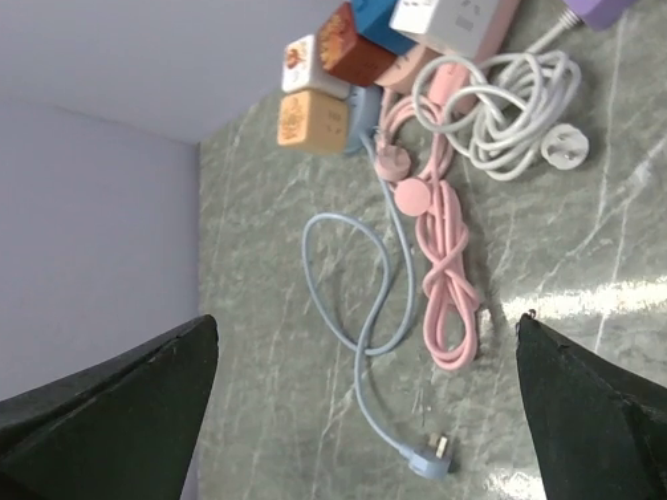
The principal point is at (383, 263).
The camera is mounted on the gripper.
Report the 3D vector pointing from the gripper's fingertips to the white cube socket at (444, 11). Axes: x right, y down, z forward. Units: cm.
(5.6, -22.5, 27.5)
